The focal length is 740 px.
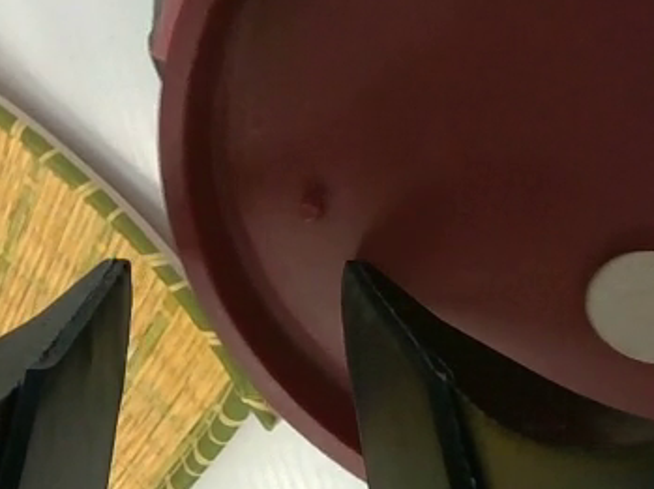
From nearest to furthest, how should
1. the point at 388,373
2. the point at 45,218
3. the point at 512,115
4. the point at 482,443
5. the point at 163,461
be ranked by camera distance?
the point at 482,443 → the point at 388,373 → the point at 512,115 → the point at 45,218 → the point at 163,461

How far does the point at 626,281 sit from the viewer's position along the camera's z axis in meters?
0.135

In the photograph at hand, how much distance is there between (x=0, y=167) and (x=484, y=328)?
0.627ft

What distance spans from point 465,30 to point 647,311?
0.192 feet

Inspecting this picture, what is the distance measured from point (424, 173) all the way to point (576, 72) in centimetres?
3.2

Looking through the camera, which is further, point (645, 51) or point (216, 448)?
point (216, 448)

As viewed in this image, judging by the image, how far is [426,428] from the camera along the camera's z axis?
8.9 cm

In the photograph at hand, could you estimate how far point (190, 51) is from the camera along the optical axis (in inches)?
5.40

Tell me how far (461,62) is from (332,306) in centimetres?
6.0

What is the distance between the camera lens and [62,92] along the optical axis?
0.242m

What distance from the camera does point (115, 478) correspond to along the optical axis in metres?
0.308

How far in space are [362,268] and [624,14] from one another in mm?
61

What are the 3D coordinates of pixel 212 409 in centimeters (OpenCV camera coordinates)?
(-4.1, 5.8, 26.1)

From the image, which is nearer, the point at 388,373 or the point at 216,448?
the point at 388,373

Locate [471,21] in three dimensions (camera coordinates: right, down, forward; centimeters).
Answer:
(2.4, -3.8, 12.5)

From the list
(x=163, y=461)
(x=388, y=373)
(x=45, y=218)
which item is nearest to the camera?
(x=388, y=373)

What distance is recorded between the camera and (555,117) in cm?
12.8

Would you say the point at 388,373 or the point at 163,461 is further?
the point at 163,461

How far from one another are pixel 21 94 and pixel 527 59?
0.624 ft

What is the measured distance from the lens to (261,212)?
0.517 feet

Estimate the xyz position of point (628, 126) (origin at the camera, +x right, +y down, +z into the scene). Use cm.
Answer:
(4.9, -2.0, 12.4)

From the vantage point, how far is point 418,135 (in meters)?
0.138

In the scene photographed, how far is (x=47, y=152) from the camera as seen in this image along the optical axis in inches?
9.66
